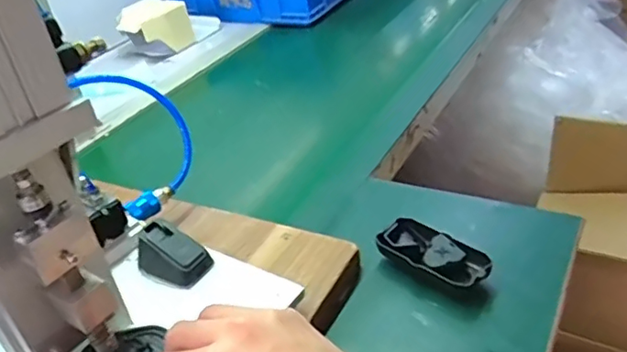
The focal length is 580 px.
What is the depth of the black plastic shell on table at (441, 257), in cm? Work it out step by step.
Endpoints: (381, 231), (488, 277)
Real span ~ 11.2 cm
Apparent span = sqrt((488 - 381)**2 + (277 - 231)**2) = 116 px
Distance from the camera = focal length * real span / apparent span = 580 * 11.2 / 116 = 56.0 cm
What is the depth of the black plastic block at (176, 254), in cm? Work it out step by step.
Endpoints: (138, 233), (204, 275)
Real span ~ 7.2 cm
Apparent span = sqrt((204 - 138)**2 + (275 - 233)**2) = 78 px
Distance from the camera = focal length * real span / apparent span = 580 * 7.2 / 78 = 53.5 cm
